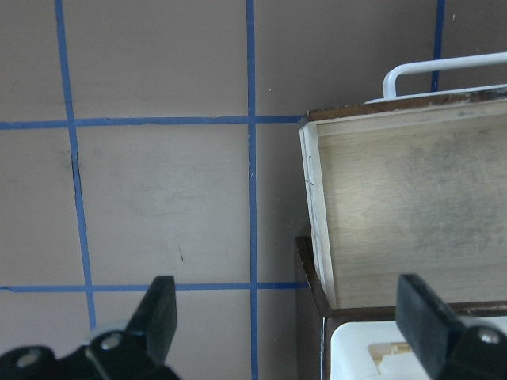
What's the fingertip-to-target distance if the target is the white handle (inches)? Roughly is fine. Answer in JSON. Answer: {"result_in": 13}
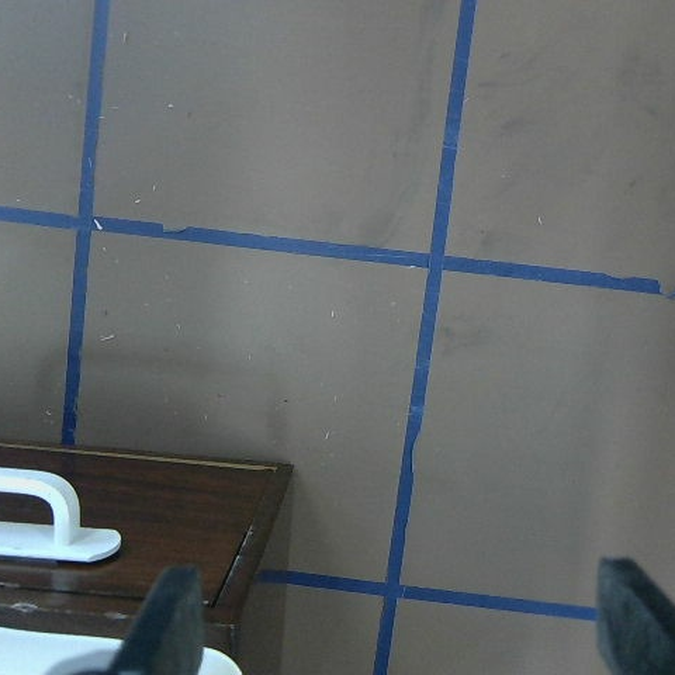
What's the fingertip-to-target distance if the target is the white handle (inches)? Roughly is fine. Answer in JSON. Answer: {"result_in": 8}
